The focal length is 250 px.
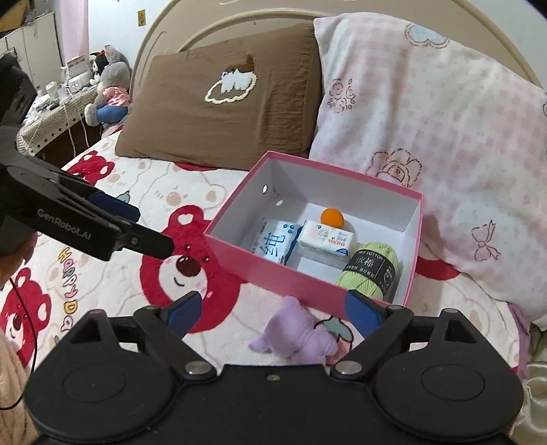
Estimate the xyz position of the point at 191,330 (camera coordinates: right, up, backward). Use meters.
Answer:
(-0.128, -0.148, -0.368)

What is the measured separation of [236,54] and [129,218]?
51.3cm

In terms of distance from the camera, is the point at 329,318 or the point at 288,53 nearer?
the point at 329,318

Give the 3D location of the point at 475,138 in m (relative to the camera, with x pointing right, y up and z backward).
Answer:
(0.324, 0.158, -0.288)

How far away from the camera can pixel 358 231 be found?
1.501 ft

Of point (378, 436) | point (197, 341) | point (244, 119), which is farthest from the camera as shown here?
point (244, 119)

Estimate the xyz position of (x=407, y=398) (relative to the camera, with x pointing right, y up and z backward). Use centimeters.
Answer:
(2.9, -3.5, -4.1)

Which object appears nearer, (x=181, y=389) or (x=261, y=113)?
(x=181, y=389)

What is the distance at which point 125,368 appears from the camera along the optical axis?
0.050m

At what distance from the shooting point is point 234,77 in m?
0.500

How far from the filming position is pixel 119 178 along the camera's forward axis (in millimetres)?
635

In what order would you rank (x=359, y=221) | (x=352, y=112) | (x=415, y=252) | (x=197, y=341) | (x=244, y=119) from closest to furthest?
(x=415, y=252)
(x=197, y=341)
(x=352, y=112)
(x=359, y=221)
(x=244, y=119)

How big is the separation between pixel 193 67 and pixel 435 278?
30.65 inches

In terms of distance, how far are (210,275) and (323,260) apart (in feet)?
0.642

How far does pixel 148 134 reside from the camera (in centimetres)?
63.2

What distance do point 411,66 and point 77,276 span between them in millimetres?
756

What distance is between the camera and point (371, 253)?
1.135 ft

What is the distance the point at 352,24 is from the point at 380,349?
49.9cm

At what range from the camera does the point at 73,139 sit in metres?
0.992

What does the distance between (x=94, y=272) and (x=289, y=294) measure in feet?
1.332

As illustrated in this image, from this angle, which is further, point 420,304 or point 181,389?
point 420,304

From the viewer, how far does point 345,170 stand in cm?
40.1

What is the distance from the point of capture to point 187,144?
1.941 ft
